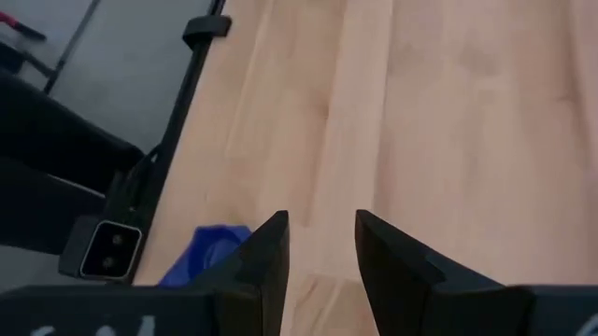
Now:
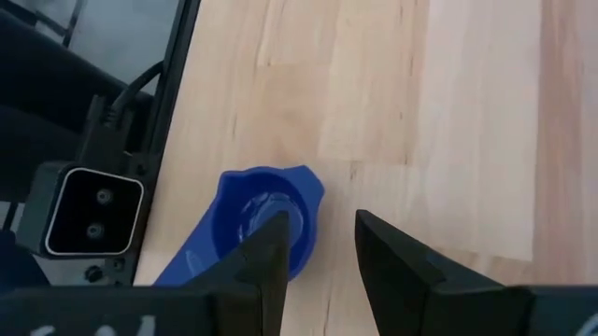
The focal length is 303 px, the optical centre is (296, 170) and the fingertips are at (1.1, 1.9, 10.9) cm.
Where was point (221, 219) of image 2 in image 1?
[193, 257]
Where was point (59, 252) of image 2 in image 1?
[86, 275]
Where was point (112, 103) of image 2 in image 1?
[127, 175]
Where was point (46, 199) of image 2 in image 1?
[83, 240]
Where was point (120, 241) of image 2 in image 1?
[122, 269]
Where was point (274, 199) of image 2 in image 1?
[225, 244]
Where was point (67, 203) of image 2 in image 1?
[95, 244]
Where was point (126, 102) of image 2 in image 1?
[136, 174]
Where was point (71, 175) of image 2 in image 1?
[100, 226]
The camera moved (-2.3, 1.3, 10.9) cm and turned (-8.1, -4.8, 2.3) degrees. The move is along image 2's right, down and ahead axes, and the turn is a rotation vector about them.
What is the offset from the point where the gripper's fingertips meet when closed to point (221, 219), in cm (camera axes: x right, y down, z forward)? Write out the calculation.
In image 1: (193, 257)
Lens distortion: small
With the camera's turn undone = (193, 257) rotated by (8.1, 4.8, -2.3) degrees = (226, 214)
Disparity in x = 226 - 221 = 5 px, too small to triangulate
Depth by eye ~ 13.1 cm
Right of the camera = (x - centre x) * depth / focal length = (221 - 296) * 13.1 / 303 = -3.2 cm
Down from the camera = (y - centre y) * depth / focal length = (219 - 170) * 13.1 / 303 = 2.1 cm
Offset = (right, down, depth) - fingertips = (-3.2, 2.1, 13.1) - (1.1, 1.9, 10.9) = (-4.3, 0.2, 2.2) cm
Between the fingers? no
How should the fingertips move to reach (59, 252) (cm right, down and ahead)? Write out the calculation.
In image 1: (86, 275)
Lens distortion: small
With the camera's turn undone = (86, 275) rotated by (8.1, 4.8, -2.3) degrees = (132, 232)
Disparity in x = 132 - 59 = 73 px
Pixels from centre = 132 - 296 = -164 px
Depth = (focal length * move right - pixels from centre * move ahead) / disparity = (303 * (-2.3) - (-164) * 10.9) / 73 = (-696.9 - (-1787.6)) / 73 = 1090.7 / 73 = 14.9 cm
Right of the camera ~ -11.8 cm
Down from the camera ~ 4.1 cm
Offset = (right, down, depth) - fingertips = (-11.8, 4.1, 14.9) - (1.1, 1.9, 10.9) = (-12.9, 2.2, 4.0) cm
Between the fingers? no
